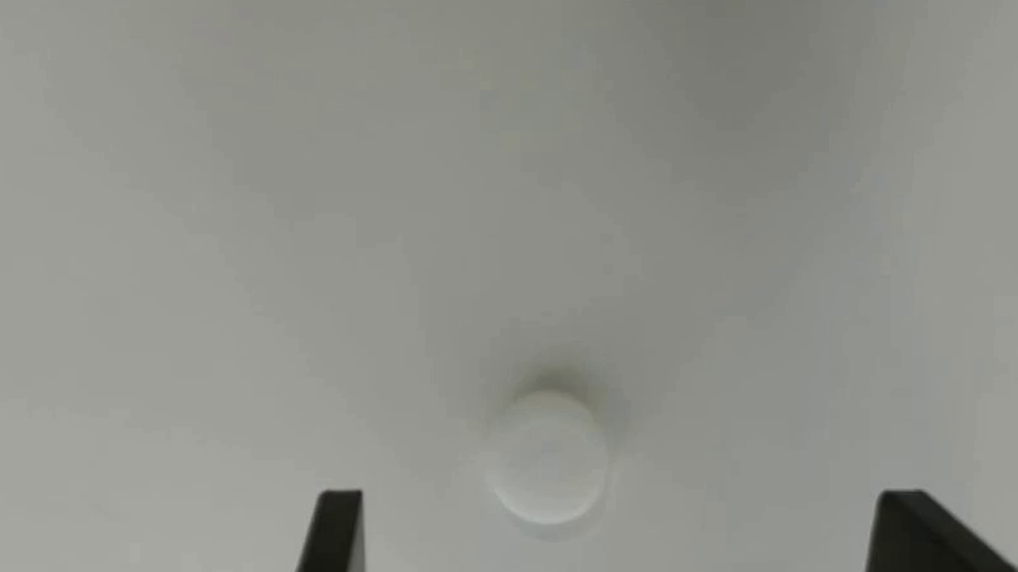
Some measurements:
Query: is the white cap thinner than 5 cm across
True or false?
Result: true
